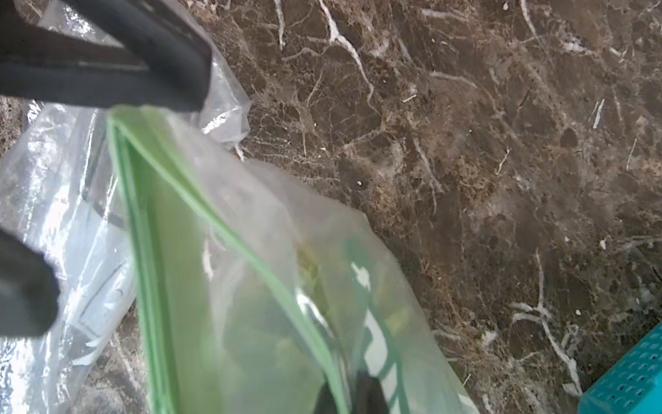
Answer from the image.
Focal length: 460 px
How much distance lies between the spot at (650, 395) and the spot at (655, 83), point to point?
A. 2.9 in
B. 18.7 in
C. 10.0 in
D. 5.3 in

C.

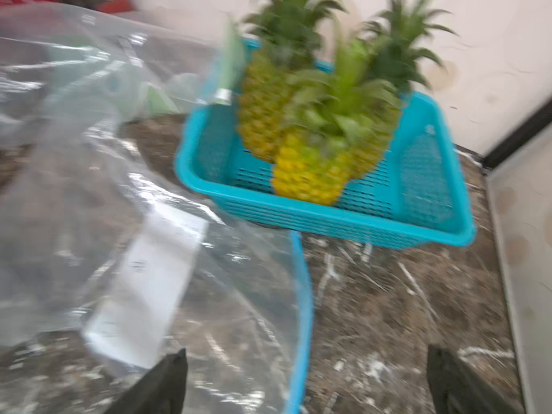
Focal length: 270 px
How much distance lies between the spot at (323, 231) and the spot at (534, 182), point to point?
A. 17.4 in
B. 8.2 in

A.

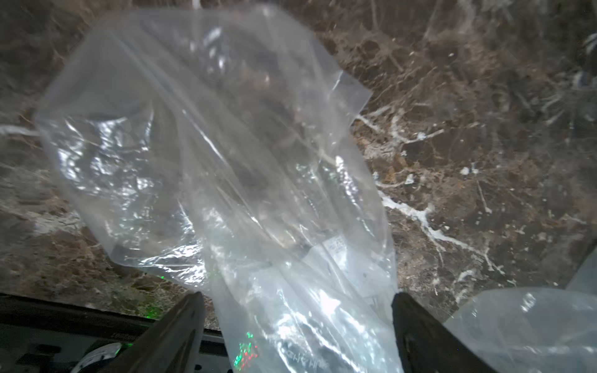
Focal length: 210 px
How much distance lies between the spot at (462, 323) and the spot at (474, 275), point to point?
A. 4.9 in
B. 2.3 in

B.

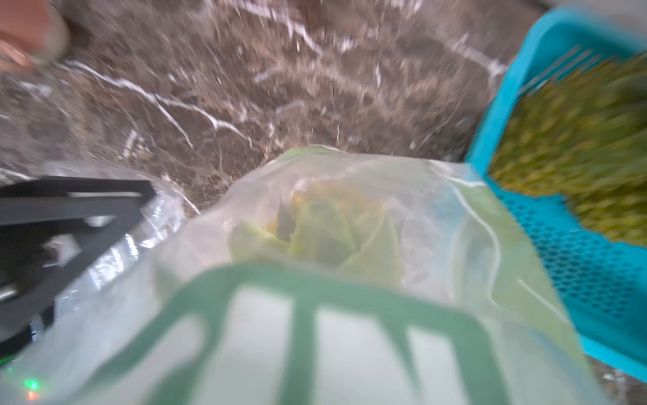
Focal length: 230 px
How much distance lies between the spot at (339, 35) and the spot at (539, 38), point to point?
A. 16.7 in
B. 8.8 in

B.

